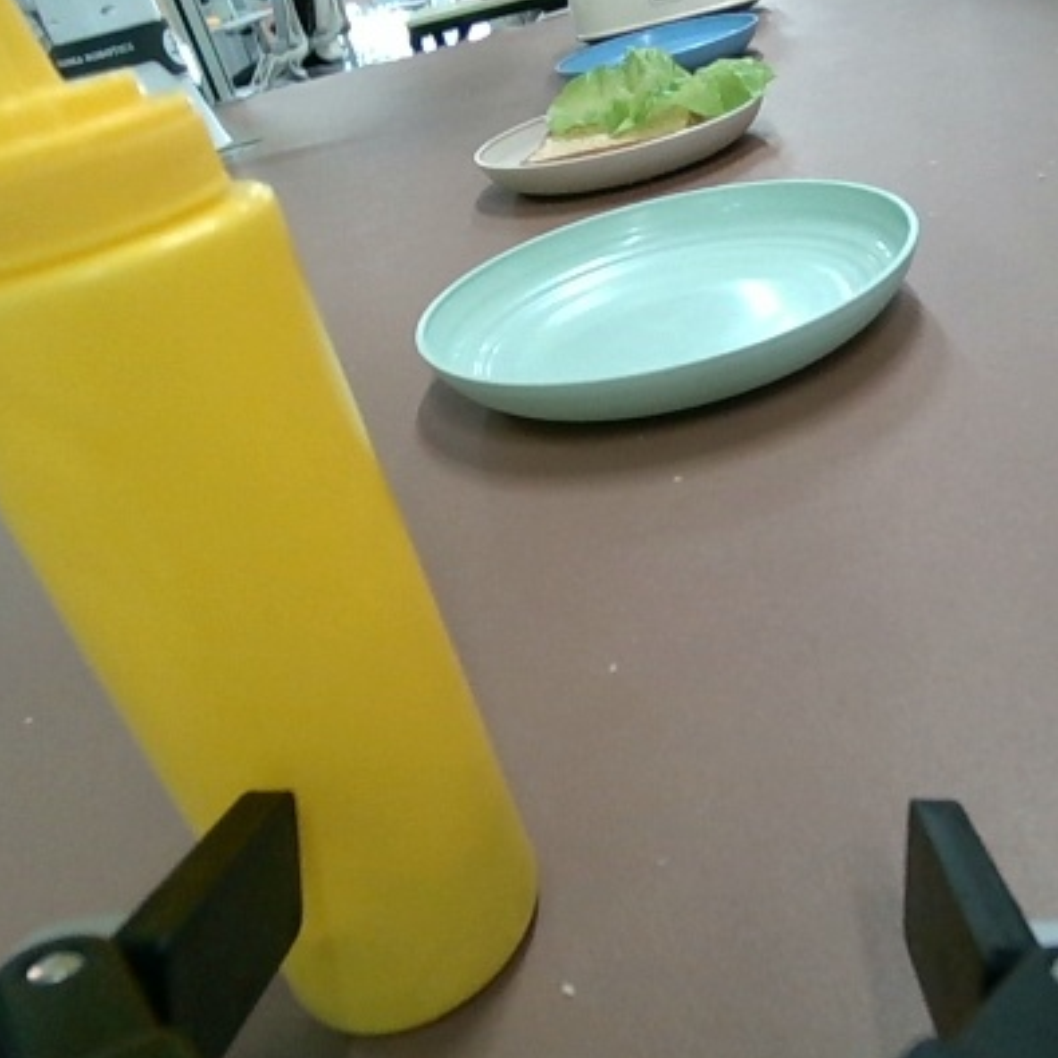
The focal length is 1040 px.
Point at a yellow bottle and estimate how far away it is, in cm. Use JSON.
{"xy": [100, 312], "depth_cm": 11.2}
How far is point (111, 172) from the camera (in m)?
0.112
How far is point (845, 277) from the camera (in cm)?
40.3
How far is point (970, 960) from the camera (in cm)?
11.6
